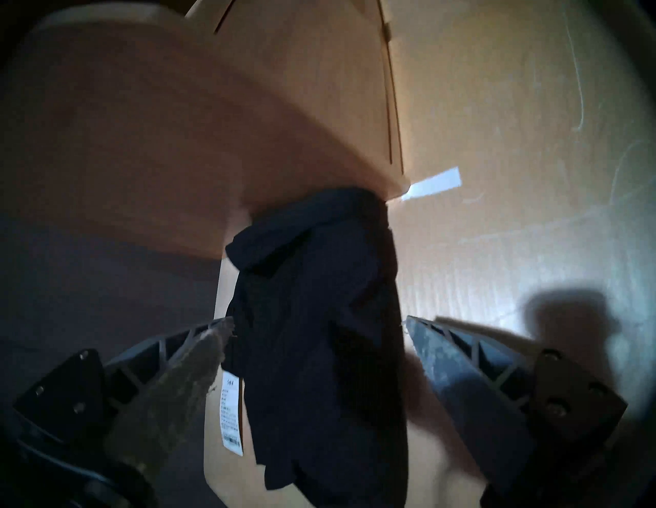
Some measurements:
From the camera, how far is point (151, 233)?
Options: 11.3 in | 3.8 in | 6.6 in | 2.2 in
11.3 in

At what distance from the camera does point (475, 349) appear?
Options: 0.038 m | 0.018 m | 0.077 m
0.077 m

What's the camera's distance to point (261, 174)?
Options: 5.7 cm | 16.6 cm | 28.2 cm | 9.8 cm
16.6 cm

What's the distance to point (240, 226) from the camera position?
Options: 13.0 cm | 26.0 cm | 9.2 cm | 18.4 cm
26.0 cm

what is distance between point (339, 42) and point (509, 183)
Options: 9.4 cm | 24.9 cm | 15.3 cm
15.3 cm

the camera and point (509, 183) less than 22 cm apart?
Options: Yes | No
Yes

